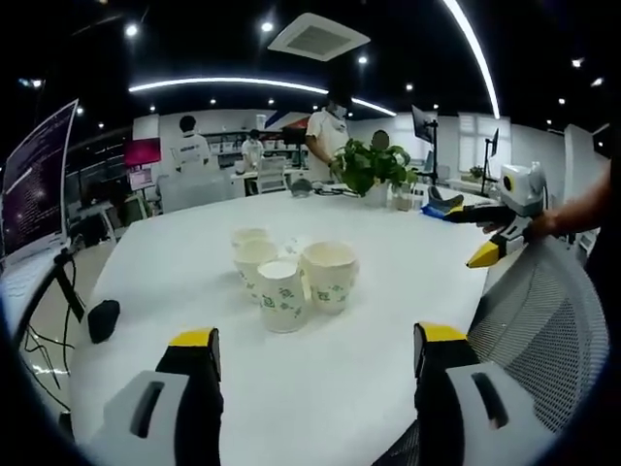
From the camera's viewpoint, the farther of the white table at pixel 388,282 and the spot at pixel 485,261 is the white table at pixel 388,282.
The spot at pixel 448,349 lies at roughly 6.9 cm from the camera.
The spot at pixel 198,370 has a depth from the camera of 6.0 cm.
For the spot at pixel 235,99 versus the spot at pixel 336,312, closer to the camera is the spot at pixel 336,312.
